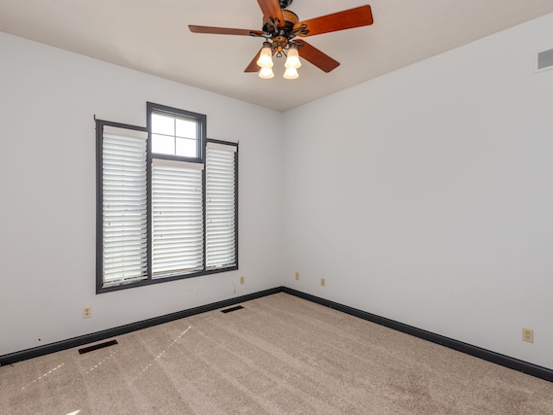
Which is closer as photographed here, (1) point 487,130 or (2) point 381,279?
(1) point 487,130

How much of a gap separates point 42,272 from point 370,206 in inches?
142

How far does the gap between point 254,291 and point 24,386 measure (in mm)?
2792

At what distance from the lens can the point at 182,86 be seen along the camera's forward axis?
3730mm

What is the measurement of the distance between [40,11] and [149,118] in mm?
1310

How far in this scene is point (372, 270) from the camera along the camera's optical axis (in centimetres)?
369

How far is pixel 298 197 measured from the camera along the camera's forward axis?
4.63 metres

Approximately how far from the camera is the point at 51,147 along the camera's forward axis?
2.80 m

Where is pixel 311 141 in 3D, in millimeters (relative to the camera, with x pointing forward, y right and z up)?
(4429, 518, 990)

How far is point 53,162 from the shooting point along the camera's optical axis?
282 cm

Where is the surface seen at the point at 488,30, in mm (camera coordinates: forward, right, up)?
(2673, 1873, 1568)

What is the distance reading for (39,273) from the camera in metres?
2.73

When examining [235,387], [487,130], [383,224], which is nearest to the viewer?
[235,387]

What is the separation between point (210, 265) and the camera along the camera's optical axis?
4.03 m

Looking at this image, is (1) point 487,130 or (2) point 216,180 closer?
(1) point 487,130

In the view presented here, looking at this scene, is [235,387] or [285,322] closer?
[235,387]

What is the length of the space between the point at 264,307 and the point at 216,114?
2779mm

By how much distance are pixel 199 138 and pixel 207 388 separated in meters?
2.92

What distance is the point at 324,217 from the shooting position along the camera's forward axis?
4.27 m

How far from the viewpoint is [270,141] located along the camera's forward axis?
4.76m

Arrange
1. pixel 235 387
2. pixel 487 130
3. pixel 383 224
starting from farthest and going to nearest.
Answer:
pixel 383 224 → pixel 487 130 → pixel 235 387

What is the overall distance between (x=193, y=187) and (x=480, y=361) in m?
3.57

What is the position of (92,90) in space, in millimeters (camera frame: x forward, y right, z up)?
(3044, -1938, 1230)
